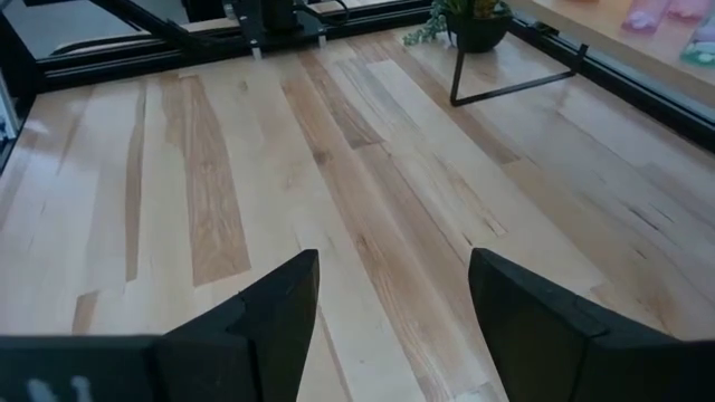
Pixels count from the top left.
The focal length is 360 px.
Where does the pink bottle at [646, 17] sit laterally compared with the fingertips?
A: left 18 centimetres
B: right 18 centimetres
=> B
how far is the pink bottle at [646, 17] off the gripper line vertically in the hand cam
A: up 9 centimetres
B: down 9 centimetres
=> A
depth of the pink bottle at [646, 17]
A: 25 centimetres
B: 68 centimetres
C: 41 centimetres
=> A
